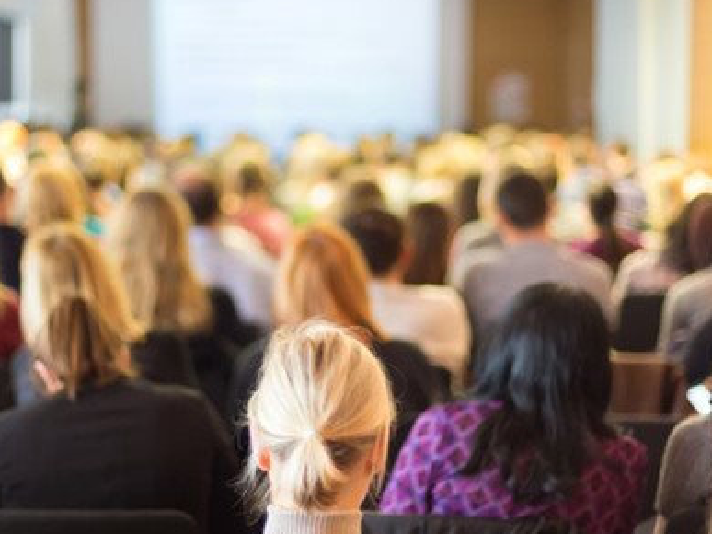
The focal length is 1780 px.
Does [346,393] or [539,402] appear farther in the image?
[539,402]

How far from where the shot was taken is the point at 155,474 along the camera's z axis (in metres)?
4.09

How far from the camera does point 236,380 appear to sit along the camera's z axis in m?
5.29

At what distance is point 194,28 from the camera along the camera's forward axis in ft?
76.2

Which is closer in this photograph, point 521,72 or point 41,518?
point 41,518

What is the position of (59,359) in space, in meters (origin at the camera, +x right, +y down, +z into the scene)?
(-0.66, 0.21, 3.95)

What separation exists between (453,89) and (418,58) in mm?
712

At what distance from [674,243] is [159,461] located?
412 centimetres

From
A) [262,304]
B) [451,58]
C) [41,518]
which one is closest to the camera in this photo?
[41,518]

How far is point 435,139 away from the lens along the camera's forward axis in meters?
21.2

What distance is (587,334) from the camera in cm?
380

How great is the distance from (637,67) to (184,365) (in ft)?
45.1

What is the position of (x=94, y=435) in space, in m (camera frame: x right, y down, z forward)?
(-0.59, 0.38, 4.02)

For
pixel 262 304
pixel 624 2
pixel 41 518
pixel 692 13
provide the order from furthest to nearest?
pixel 624 2, pixel 692 13, pixel 262 304, pixel 41 518

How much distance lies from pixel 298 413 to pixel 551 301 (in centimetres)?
146

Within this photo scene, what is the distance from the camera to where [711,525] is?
9.69ft

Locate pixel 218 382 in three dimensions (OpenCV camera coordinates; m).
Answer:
(-0.50, 0.42, 6.47)

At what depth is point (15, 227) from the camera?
7.92 metres

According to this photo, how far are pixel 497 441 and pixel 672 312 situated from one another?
3071mm

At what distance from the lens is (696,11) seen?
1620cm

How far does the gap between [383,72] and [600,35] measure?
128 inches

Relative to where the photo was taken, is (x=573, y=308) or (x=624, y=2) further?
(x=624, y=2)

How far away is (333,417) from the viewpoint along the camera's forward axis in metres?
2.46
